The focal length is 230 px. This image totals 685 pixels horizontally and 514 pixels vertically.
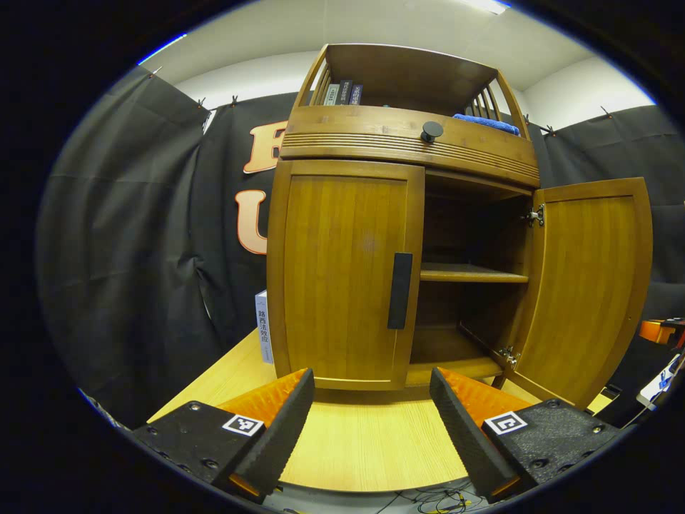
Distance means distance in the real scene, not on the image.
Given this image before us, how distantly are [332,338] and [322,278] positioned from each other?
13.5 centimetres

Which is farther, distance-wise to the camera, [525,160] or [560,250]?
[525,160]

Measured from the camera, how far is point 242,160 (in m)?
0.939

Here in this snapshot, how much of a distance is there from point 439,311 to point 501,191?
0.545 m

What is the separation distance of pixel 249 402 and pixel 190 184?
3.716ft

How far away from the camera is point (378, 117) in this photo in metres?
0.376

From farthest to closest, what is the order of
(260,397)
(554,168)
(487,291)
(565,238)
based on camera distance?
(554,168)
(487,291)
(565,238)
(260,397)

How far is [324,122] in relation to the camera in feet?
1.261

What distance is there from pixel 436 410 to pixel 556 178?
4.629ft

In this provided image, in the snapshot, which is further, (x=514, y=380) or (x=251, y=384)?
(x=251, y=384)

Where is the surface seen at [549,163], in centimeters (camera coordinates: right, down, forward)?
(113.4, -62.9, 77.5)

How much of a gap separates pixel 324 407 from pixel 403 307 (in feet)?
1.236

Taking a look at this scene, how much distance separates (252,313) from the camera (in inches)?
41.21

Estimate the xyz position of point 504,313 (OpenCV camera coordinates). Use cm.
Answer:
(41.6, 16.8, 46.6)

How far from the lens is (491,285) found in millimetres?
555

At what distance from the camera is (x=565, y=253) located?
270mm

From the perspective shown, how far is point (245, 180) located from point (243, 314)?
730mm

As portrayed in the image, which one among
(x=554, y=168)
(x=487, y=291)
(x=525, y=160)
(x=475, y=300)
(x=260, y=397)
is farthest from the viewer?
(x=554, y=168)

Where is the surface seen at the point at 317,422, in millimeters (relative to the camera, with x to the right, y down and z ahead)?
(-76, 431, 394)

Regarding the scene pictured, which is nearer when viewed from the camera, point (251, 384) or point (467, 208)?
point (251, 384)

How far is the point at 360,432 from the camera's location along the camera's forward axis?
14.21 inches

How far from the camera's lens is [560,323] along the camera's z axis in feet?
0.857

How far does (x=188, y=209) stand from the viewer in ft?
2.844
